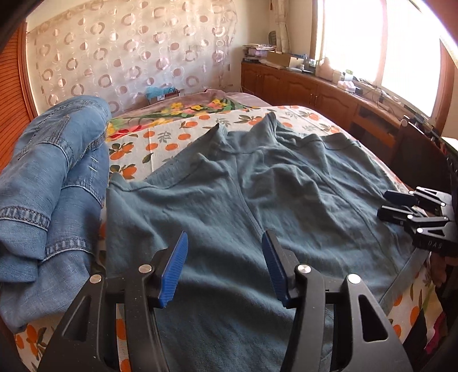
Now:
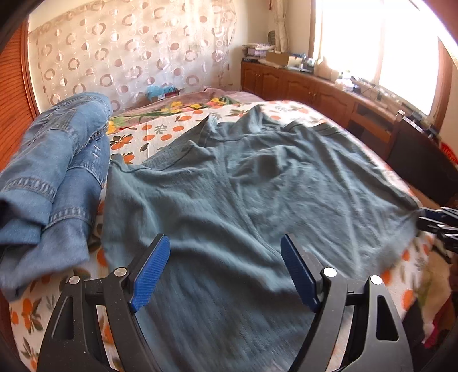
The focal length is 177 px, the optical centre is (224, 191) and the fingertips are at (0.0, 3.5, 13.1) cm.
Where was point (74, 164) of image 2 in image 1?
[69, 182]
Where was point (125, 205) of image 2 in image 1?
[129, 234]
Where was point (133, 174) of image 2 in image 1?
[136, 193]
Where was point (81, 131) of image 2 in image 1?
[76, 144]
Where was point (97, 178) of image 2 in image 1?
[96, 197]
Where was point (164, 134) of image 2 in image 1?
[169, 143]
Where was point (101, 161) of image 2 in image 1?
[100, 176]
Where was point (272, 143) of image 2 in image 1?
[289, 157]
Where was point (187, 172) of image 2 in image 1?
[198, 192]
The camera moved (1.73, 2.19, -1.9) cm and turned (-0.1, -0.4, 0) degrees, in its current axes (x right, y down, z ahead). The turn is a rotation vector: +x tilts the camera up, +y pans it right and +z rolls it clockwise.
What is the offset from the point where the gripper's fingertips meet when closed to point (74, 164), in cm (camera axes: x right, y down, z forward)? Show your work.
Same point in image 1: (69, 182)
Lens distortion: too large to triangulate
Estimated depth ≈ 14.5 cm
Right of the camera ≈ -17.1 cm
Down from the camera ≈ -3.1 cm
Offset = (right, down, depth) - fingertips = (-17.1, -3.1, 14.5) - (0.0, 3.5, 13.1) = (-17.1, -6.6, 1.4) cm
Would closing now pinch that exact spot? no
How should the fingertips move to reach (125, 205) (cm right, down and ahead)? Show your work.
Same point in image 1: (129, 234)
Lens distortion: too large to triangulate
Estimated depth ≈ 14.0 cm
Right of the camera ≈ -8.9 cm
Down from the camera ≈ 1.2 cm
Offset = (right, down, depth) - fingertips = (-8.9, 1.2, 14.0) - (0.0, 3.5, 13.1) = (-8.9, -2.3, 0.9) cm
Would closing now pinch that exact spot? no
